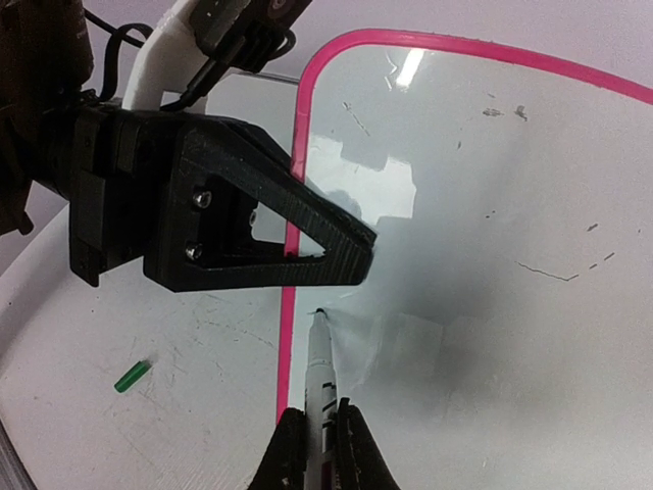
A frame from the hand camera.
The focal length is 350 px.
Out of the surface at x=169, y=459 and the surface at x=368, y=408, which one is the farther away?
The surface at x=169, y=459
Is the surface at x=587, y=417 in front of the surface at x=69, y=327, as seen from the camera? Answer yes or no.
Yes
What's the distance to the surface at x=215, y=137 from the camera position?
About 115 millimetres
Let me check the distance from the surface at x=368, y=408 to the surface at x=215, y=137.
About 128 millimetres
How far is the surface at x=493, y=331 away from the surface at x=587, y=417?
About 73 millimetres
